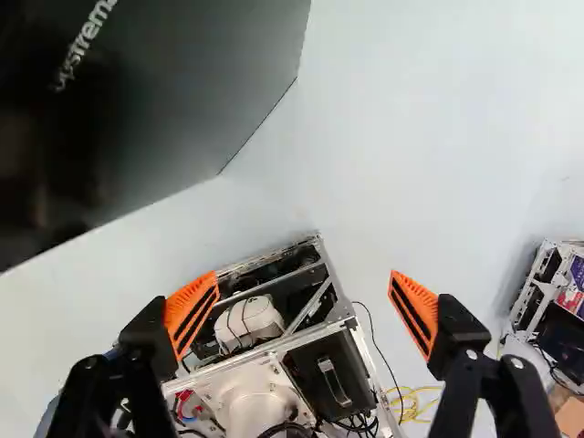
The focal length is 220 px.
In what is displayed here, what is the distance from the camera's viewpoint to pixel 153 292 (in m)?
1.004

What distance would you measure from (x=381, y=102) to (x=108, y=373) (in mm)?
950

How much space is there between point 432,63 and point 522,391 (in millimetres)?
1007

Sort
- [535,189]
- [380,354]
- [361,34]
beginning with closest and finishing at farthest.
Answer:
[361,34]
[535,189]
[380,354]

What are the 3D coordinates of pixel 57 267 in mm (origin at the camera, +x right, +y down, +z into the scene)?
(-1081, 173, 937)

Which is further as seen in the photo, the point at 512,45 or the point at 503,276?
the point at 503,276

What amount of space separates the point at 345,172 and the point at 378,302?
66.5 cm

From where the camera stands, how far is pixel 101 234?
2.945 feet

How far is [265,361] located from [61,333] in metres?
1.307

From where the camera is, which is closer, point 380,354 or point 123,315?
point 123,315

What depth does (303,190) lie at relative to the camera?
0.883 m

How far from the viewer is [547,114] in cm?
83.6

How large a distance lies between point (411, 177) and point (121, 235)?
4.027 ft

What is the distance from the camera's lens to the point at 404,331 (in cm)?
115.0

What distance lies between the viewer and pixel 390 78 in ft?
2.514

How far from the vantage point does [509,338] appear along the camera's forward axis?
1131mm

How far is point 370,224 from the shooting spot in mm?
944

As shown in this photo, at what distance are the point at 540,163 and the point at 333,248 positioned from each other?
3.138 ft

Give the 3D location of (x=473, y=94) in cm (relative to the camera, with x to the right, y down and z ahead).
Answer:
(64.1, -50.2, 79.8)

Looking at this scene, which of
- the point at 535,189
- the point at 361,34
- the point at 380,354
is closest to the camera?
the point at 361,34

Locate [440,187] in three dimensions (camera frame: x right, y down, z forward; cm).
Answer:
(58.1, -17.3, 90.9)

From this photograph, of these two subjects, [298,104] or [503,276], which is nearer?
[298,104]

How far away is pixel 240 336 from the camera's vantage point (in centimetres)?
55.1
